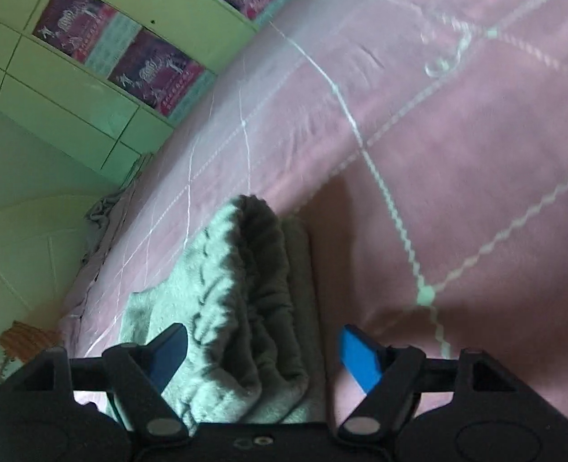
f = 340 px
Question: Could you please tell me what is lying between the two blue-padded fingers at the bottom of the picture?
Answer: A folded pale green cloth

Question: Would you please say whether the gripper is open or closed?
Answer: It is open

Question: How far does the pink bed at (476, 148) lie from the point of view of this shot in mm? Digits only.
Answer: 148

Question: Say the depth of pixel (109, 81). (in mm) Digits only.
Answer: 1649

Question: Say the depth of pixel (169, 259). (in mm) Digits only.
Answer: 466

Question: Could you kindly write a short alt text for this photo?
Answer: A gripper with blue finger pads reaches towards a rumpled pale green cloth on a pink fabric surface with light crossing lines.

